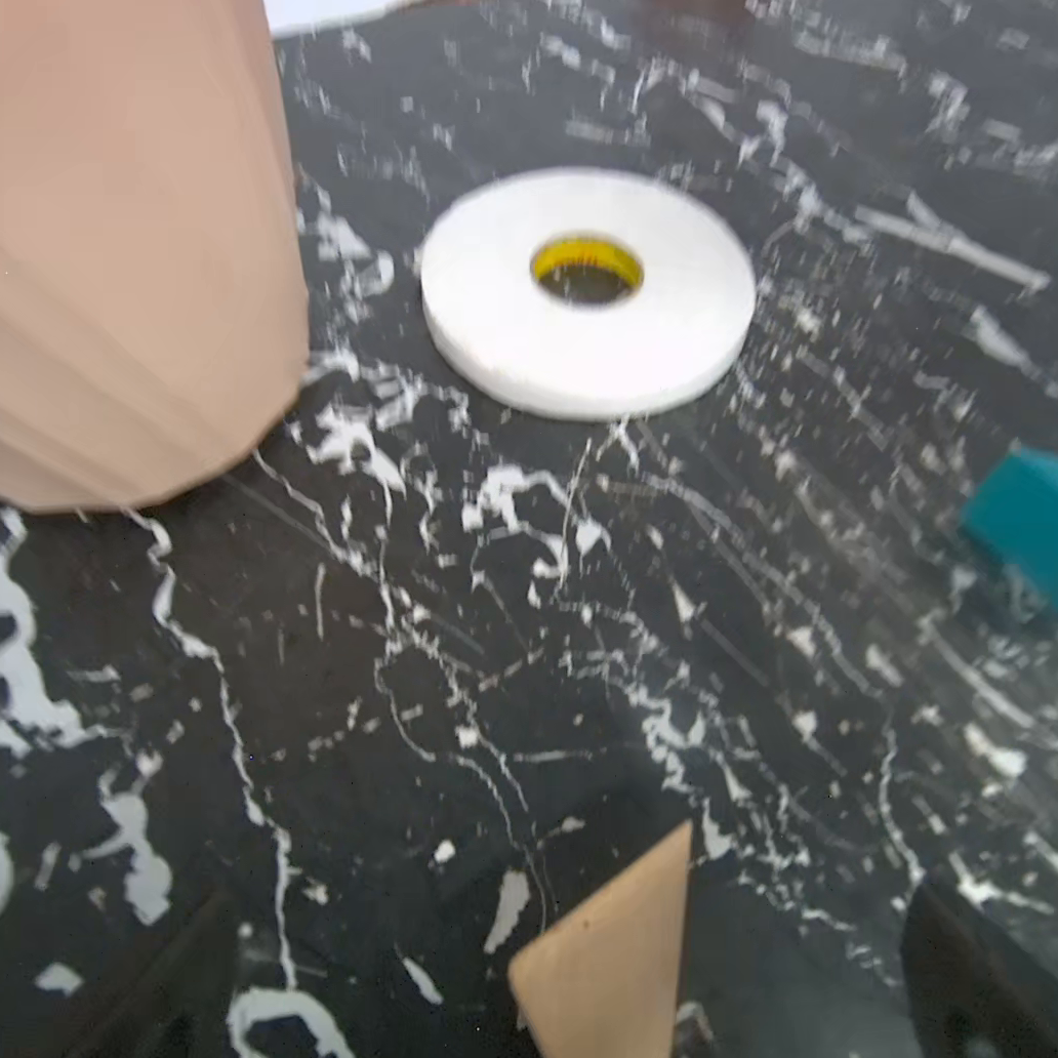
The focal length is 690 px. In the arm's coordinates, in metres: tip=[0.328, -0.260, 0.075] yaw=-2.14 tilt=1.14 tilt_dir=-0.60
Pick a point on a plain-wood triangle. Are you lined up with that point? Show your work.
Plain-wood triangle: pixel (598, 968)
Going straight down, the gripper lands at: (564, 953)
Gap right in the picture: about 0.006 m
Gap up in the picture: about -0.001 m
Picture right, in the arm's axes = (cos(yaw), sin(yaw)) = (cos(-2.14), sin(-2.14)) = (-0.539, -0.842)
Picture up, in the arm's axes = (-sin(yaw), cos(yaw)) = (0.842, -0.539)
Move = gap right * picture right + gap up * picture up = 0.006 * (-0.539, -0.842) + (-0.001) * (0.842, -0.539) = (-0.004, -0.005) m
Target = tip + move = (0.328, -0.260) + (-0.004, -0.005) = (0.324, -0.265) m
Length of the move = sqrt((-0.004)^2 + (-0.005)^2) = 0.006 m
Lined up (within 0.02 m)? 0.006 < 0.02, so yes
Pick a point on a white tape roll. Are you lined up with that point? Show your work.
White tape roll: pixel (570, 361)
Going straight down, the gripper lands at: (564, 953)
Gap right in the picture: about 0.001 m
Gap up in the picture: about 0.158 m
Picture right, in the arm's axes = (cos(yaw), sin(yaw)) = (cos(-2.14), sin(-2.14)) = (-0.539, -0.842)
Picture up, in the arm's axes = (-sin(yaw), cos(yaw)) = (0.842, -0.539)
Move = gap right * picture right + gap up * picture up = 0.001 * (-0.539, -0.842) + 0.158 * (0.842, -0.539) = (0.132, -0.086) m
Target = tip + move = (0.328, -0.260) + (0.132, -0.086) = (0.460, -0.346) m
Length of the move = sqrt(0.132^2 + (-0.086)^2) = 0.158 m
Lined up (within 0.02 m)? 0.158 >= 0.02, so no
